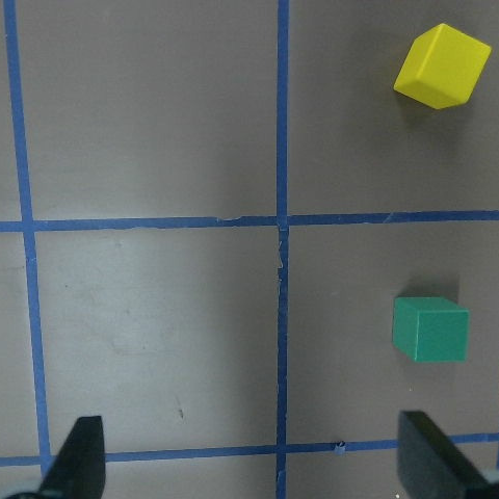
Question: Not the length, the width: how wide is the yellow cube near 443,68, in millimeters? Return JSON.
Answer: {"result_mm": 66}

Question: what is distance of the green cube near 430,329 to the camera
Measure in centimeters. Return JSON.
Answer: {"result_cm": 43.7}

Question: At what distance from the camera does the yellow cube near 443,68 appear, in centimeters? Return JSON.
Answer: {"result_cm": 40.1}

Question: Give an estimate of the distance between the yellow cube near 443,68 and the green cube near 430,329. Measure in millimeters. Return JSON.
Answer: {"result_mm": 227}

